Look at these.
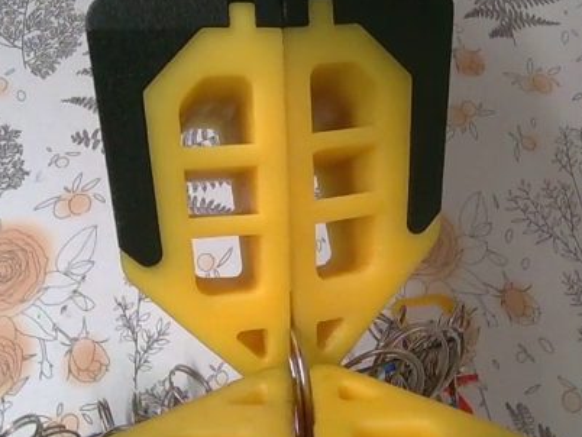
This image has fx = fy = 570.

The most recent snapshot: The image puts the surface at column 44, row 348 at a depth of 24.6 centimetres.
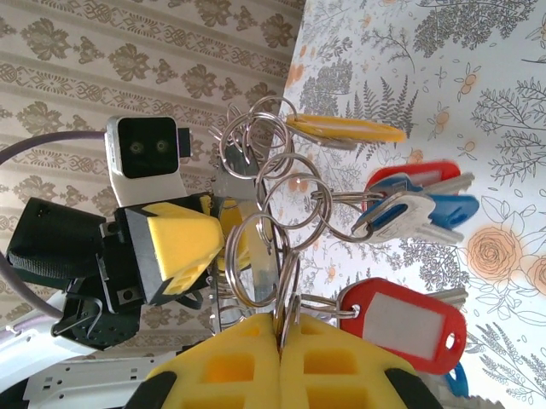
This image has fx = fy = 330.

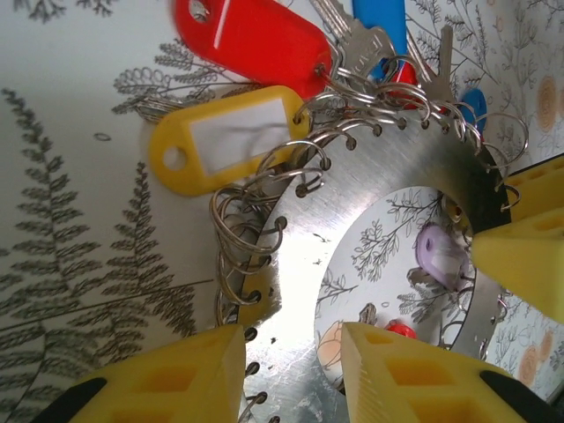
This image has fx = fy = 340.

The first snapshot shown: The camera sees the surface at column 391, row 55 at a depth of 8.3 centimetres.
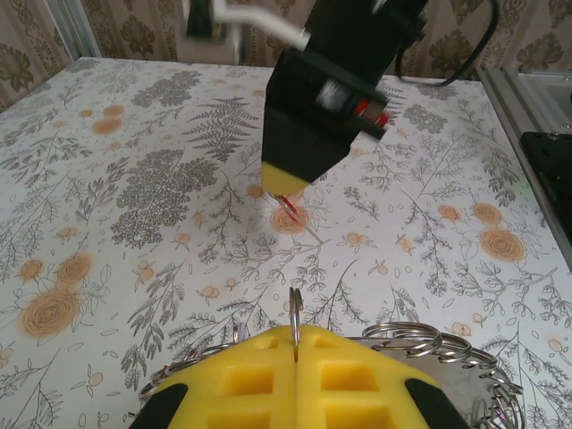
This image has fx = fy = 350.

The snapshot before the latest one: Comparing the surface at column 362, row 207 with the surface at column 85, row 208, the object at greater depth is the surface at column 362, row 207.
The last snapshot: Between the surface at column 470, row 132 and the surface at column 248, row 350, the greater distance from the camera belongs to the surface at column 470, row 132.
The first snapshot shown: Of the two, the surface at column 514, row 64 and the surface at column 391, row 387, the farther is the surface at column 514, row 64.
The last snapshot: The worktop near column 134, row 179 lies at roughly 39.7 centimetres from the camera.
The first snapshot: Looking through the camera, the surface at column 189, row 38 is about 7.7 centimetres away.
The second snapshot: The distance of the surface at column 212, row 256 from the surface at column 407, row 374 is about 12.6 centimetres.
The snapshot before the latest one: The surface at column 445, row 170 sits 14.2 centimetres from the camera.
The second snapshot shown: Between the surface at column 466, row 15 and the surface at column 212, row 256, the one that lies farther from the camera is the surface at column 466, row 15.
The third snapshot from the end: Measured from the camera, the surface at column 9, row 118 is 59.6 centimetres away.
